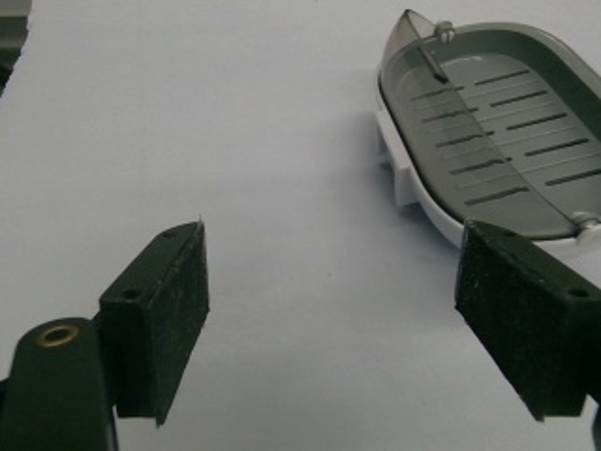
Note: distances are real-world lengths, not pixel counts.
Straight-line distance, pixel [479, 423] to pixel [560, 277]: 0.086 metres.
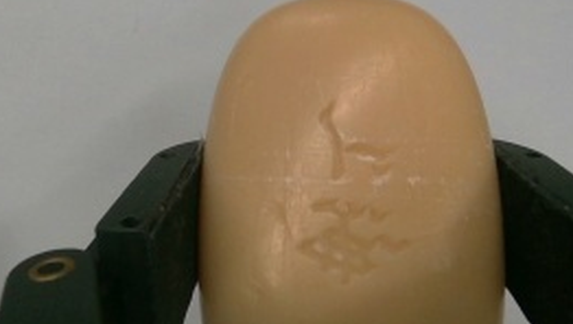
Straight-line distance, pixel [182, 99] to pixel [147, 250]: 0.143 metres.
